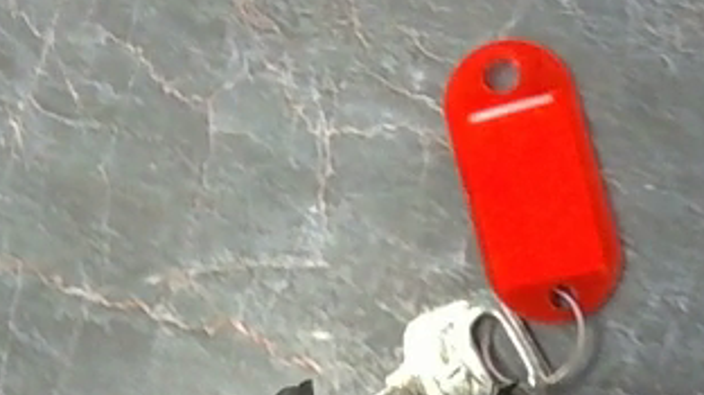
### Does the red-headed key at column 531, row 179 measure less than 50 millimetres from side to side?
Yes.

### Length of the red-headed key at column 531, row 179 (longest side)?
around 4.9 centimetres

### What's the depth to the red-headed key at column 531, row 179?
16.0 centimetres from the camera.

